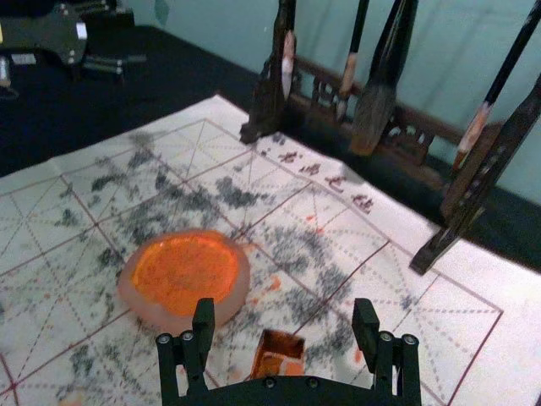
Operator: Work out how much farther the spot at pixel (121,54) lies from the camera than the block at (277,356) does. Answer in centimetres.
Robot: about 42.5cm
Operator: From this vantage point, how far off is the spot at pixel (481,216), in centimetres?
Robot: about 33.2cm
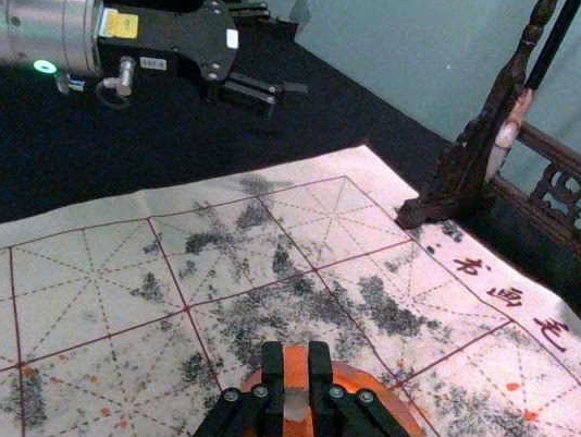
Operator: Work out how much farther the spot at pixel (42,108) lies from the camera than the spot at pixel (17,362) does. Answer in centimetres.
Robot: about 22.9cm
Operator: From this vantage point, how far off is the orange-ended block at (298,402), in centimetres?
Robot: about 14.9cm
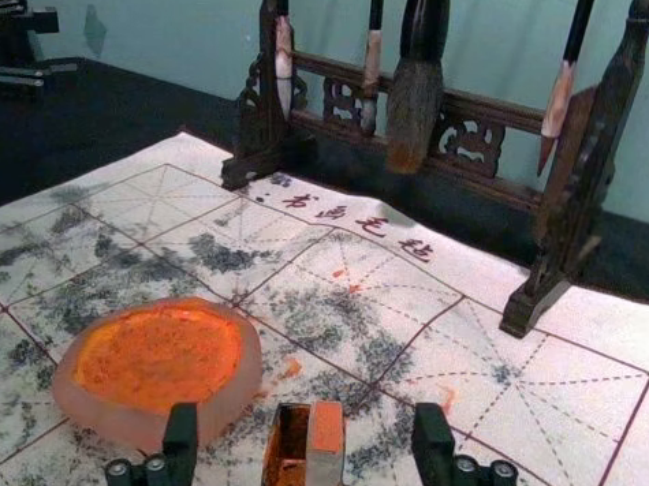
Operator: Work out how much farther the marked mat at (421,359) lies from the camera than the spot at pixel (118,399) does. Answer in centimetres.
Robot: about 4.1cm
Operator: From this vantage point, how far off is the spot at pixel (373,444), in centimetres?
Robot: about 24.1cm
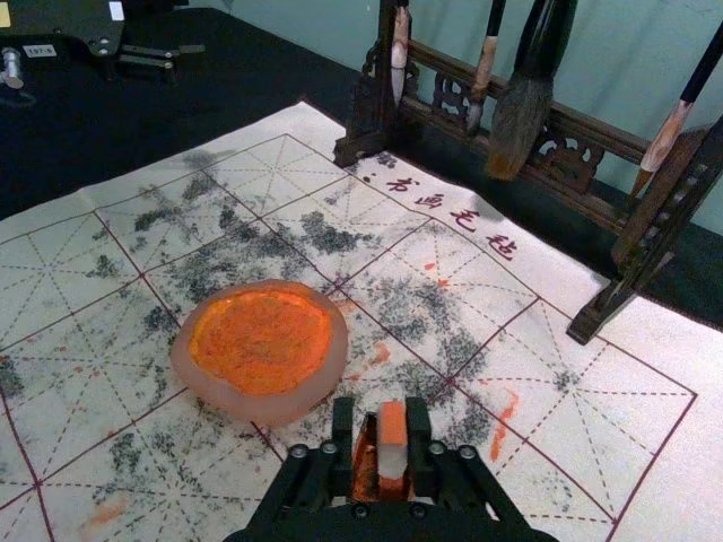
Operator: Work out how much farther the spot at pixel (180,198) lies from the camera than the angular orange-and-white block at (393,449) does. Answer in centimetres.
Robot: about 23.9cm
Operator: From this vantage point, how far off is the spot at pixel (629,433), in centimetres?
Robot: about 23.6cm
